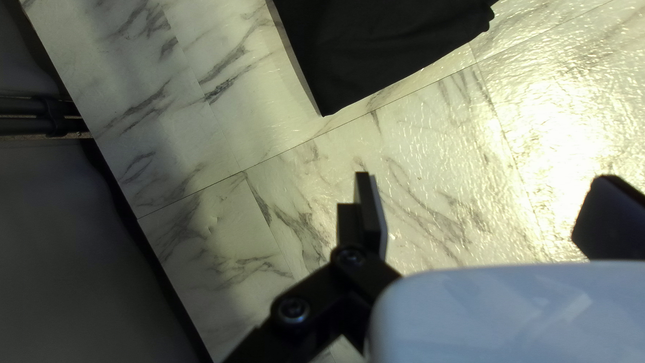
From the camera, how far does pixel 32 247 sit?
36.6 cm

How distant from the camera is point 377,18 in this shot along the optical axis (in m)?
0.389

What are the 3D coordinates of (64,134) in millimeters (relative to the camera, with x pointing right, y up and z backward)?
(-322, 70, -457)

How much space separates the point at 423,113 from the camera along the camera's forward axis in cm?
43.5

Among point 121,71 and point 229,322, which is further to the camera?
point 229,322

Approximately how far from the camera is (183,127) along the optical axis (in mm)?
455

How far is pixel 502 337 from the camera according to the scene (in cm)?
6.7

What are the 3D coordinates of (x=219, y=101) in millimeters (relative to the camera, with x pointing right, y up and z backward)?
(-128, 110, -448)

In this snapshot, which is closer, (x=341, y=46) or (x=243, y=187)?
(x=341, y=46)

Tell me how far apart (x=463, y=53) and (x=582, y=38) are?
13.0 cm

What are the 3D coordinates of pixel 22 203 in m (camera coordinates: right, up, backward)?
(-0.307, -0.012, -0.374)

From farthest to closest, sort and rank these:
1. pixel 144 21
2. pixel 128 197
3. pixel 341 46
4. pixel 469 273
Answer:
pixel 128 197 > pixel 144 21 > pixel 341 46 > pixel 469 273

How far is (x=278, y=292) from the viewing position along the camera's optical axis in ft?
1.576

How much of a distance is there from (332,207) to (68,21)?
39.0cm

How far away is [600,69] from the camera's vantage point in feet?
1.358

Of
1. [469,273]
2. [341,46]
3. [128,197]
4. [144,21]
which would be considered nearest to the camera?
[469,273]

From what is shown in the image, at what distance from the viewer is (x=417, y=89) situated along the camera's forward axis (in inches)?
16.96

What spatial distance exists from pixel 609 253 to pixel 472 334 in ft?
0.312

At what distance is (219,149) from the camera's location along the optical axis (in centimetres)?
45.7

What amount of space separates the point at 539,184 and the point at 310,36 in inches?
12.49

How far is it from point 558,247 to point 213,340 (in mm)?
456

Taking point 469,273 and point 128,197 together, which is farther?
point 128,197

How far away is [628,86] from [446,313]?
1.601 ft
